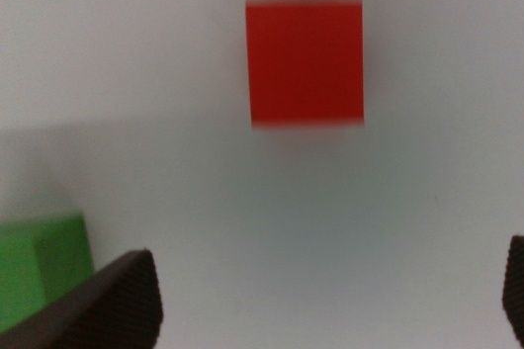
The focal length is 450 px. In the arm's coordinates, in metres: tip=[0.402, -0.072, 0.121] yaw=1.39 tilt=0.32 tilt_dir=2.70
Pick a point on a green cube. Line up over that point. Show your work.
Green cube: pixel (46, 265)
Where the gripper would land: (307, 220)
Offset right in the image ≈ -0.118 m
Offset up in the image ≈ -0.011 m
Image right, in the arm's axes = (cos(yaw), sin(yaw)) = (cos(1.39), sin(1.39)) = (0.180, 0.984)
Image up, in the arm's axes = (-sin(yaw), cos(yaw)) = (-0.984, 0.180)
Move = offset right · image right + offset up · image up = -0.118 · (0.180, 0.984) + (-0.011) · (-0.984, 0.180) = (-0.010, -0.118) m
Target = tip + move = (0.402, -0.072) + (-0.010, -0.118) = (0.392, -0.190) m
Distance to move = √((-0.010)² + (-0.118)²) = 0.118 m
Lined up before the move (within 0.02 m)? 0.118 ≥ 0.02, so no
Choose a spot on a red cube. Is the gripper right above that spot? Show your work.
Red cube: pixel (304, 31)
Where the gripper would land: (307, 220)
Offset right in the image ≈ -0.005 m
Offset up in the image ≈ 0.088 m
Image right, in the arm's axes = (cos(yaw), sin(yaw)) = (cos(1.39), sin(1.39)) = (0.180, 0.984)
Image up, in the arm's axes = (-sin(yaw), cos(yaw)) = (-0.984, 0.180)
Move = offset right · image right + offset up · image up = -0.005 · (0.180, 0.984) + 0.088 · (-0.984, 0.180) = (-0.087, 0.011) m
Target = tip + move = (0.402, -0.072) + (-0.087, 0.011) = (0.315, -0.061) m
Distance to move = √((-0.087)² + 0.011²) = 0.088 m
Lined up (within 0.02 m)? 0.088 ≥ 0.02, so no
